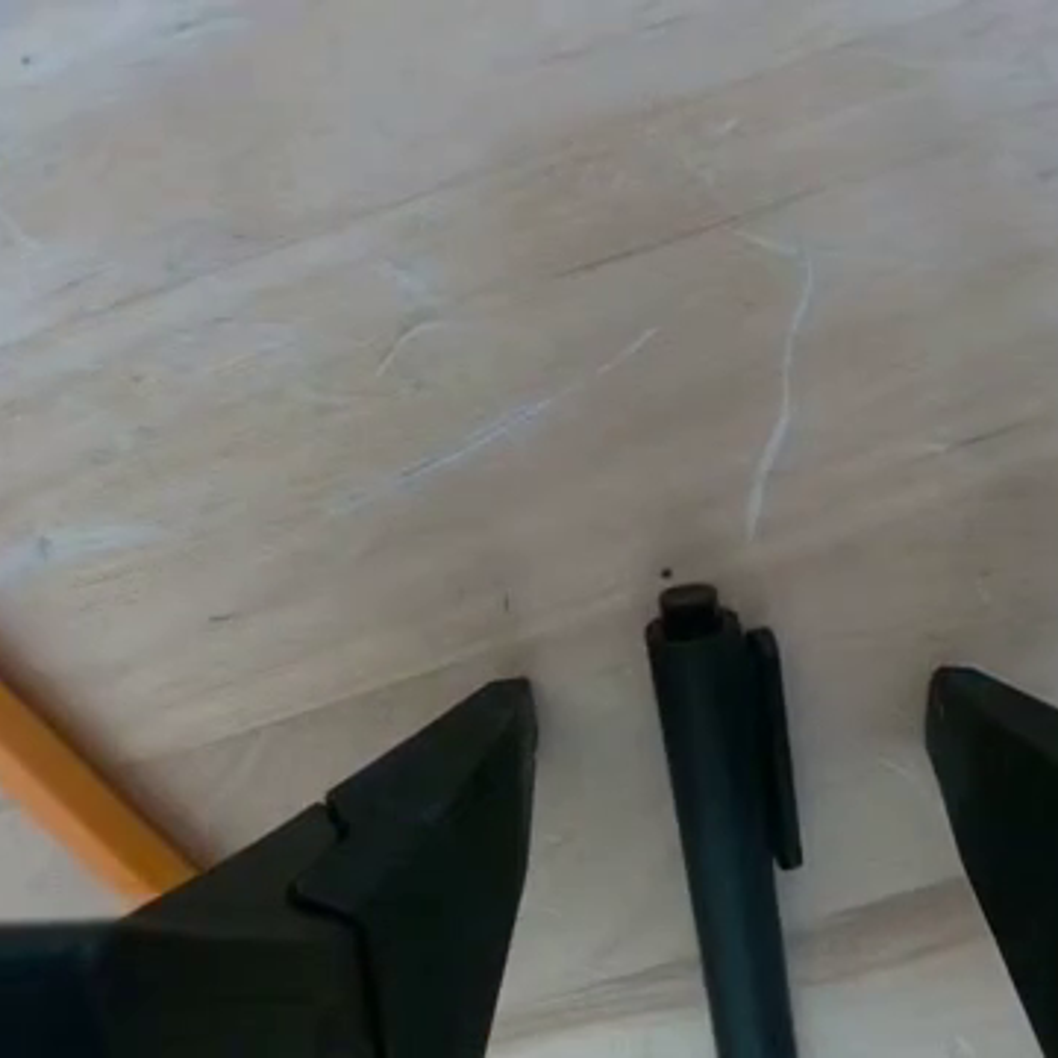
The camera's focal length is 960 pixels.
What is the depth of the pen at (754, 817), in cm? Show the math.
Real size ≈ 1.3 cm
Edges: (680, 830), (796, 811)
Size in the image = √((796 - 680)² + (830 - 811)²) = 118 px
Depth = focal length · real size / size in the image = 960 · 1.3 / 118 = 10.6 cm
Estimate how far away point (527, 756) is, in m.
0.10
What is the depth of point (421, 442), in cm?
9.0
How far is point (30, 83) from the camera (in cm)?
7.9
